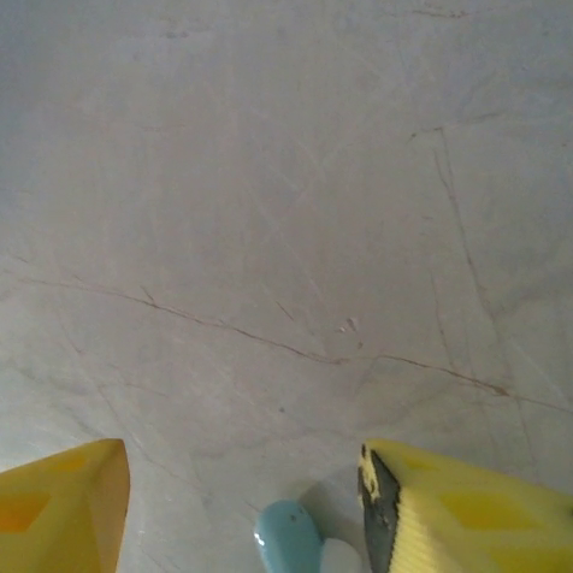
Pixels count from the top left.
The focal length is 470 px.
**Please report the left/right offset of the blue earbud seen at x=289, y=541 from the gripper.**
Close to 1.2 centimetres right.

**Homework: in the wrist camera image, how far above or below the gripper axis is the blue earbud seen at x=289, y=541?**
The blue earbud seen at x=289, y=541 is 3.4 centimetres down.

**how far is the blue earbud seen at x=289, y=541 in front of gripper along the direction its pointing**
Approx. 0.8 centimetres.

